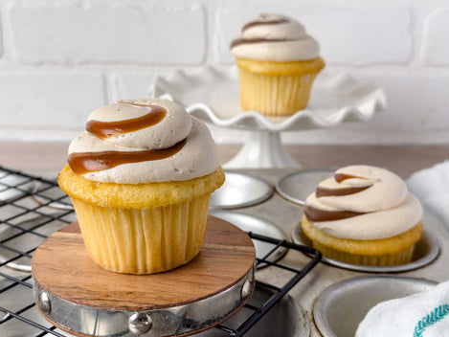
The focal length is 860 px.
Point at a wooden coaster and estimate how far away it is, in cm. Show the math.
Location: (141, 291)
Edge pixels: (35, 295), (252, 280)
Size in the image = √((252 − 35)² + (295 − 280)²) = 218 px
True size ≈ 9.9 cm
Distance = focal length × true size / size in the image = 860 × 9.9 / 218 = 39.1 cm
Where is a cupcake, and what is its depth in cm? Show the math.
Location: (143, 185)
Edge pixels: (139, 273), (146, 99)
Size in the image = √((146 − 139)² + (273 − 99)²) = 174 px
True size ≈ 7.9 cm
Distance = focal length × true size / size in the image = 860 × 7.9 / 174 = 39.0 cm
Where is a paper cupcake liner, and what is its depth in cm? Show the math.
Location: (143, 235)
Edge pixels: (83, 237), (204, 232)
Size in the image = √((204 − 83)² + (237 − 232)²) = 121 px
True size ≈ 5.7 cm
Distance = focal length × true size / size in the image = 860 × 5.7 / 121 = 40.5 cm
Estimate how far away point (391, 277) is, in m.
0.456
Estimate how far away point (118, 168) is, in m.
0.385
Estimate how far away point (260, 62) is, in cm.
59.0
